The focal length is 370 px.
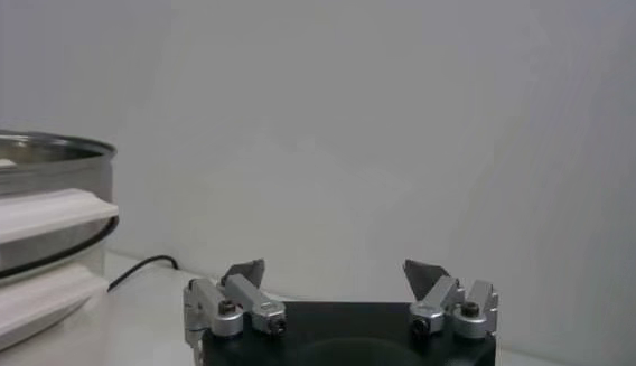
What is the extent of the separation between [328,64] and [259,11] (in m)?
0.13

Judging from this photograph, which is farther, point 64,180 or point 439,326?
point 64,180

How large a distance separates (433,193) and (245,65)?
32.5 cm

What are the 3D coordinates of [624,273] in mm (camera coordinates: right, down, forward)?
(361, 107, 433)

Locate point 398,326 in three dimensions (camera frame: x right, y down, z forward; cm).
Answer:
(3.3, 5.9, 15.3)

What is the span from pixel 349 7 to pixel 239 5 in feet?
0.55

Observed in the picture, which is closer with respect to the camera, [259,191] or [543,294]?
[543,294]

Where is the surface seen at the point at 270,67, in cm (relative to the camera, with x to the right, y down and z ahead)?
(-6.9, -16.6, 53.6)

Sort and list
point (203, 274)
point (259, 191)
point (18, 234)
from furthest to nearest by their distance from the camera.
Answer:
point (203, 274) → point (259, 191) → point (18, 234)

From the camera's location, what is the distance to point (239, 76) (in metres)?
0.55

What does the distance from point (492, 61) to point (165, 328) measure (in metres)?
0.51

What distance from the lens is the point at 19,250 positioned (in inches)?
9.64

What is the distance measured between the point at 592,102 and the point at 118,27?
691 mm

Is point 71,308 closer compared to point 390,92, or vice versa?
point 71,308

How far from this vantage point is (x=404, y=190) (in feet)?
1.63

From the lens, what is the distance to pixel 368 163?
0.51 metres

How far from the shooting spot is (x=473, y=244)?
0.48 m

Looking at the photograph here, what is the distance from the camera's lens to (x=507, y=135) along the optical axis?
45.0 centimetres

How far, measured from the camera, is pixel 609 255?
43.5 cm

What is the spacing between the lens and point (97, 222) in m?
0.32

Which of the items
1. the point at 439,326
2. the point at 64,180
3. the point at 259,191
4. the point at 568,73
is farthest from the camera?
the point at 259,191

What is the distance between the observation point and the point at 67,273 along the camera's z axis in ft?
0.91

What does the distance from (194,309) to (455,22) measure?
44.1cm
